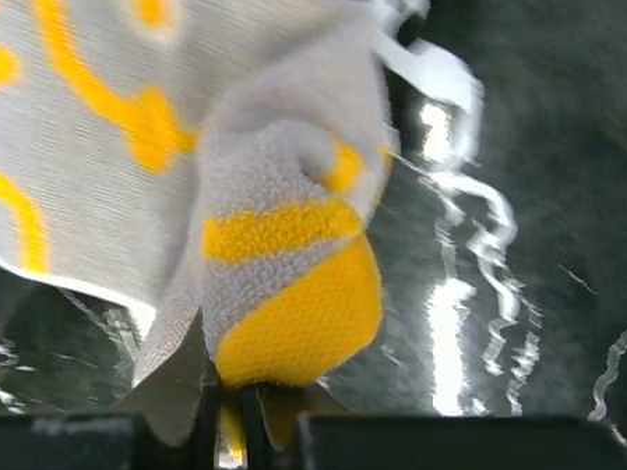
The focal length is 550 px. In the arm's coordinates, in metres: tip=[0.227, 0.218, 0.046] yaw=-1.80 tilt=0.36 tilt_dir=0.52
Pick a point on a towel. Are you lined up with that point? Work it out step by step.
Towel: pixel (115, 106)
Going straight down, the gripper lands at: (260, 244)
Error right in the image: about -0.040 m
Error up in the image: about 0.047 m
Image right, in the arm's axes = (cos(yaw), sin(yaw)) = (cos(-1.80), sin(-1.80)) = (-0.227, -0.974)
Image up, in the arm's axes = (-sin(yaw), cos(yaw)) = (0.974, -0.227)
Move = error right * image right + error up * image up = -0.040 * (-0.227, -0.974) + 0.047 * (0.974, -0.227) = (0.055, 0.028) m
Goal = tip + move = (0.227, 0.218) + (0.055, 0.028) = (0.282, 0.246) m
Length of the move = sqrt(0.055^2 + 0.028^2) = 0.062 m
Lined up (within 0.02 m)? 0.062 >= 0.02, so no
